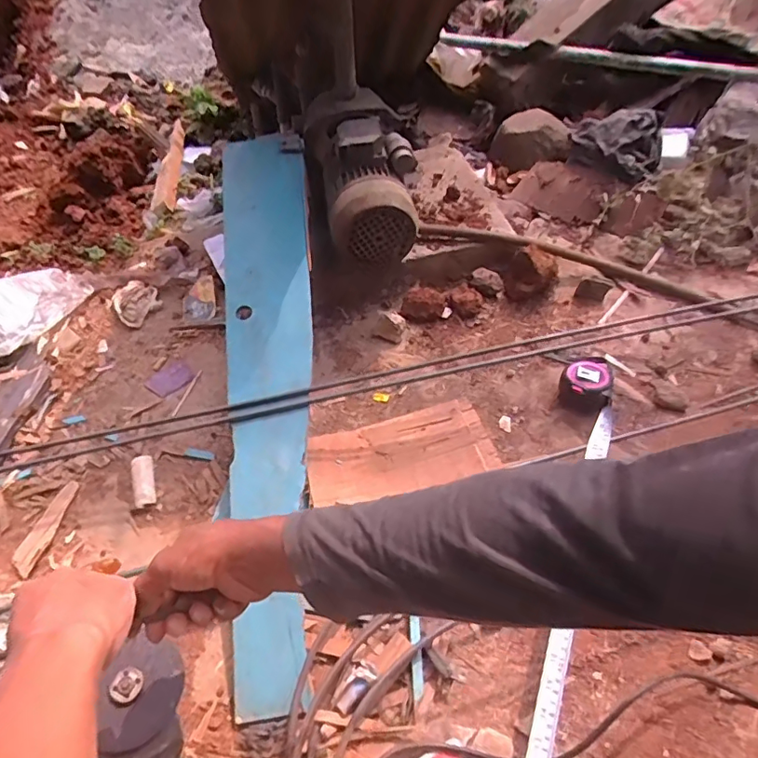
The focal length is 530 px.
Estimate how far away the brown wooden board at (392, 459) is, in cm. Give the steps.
Edges: (307, 478), (487, 432)
True size ≈ 26.0 cm
Apparent size = sqrt((487 - 307)^2 + (478 - 432)^2) = 186 px
Distance from the camera = focal length * true size / apparent size = 530 * 26.0 / 186 = 74.1 cm
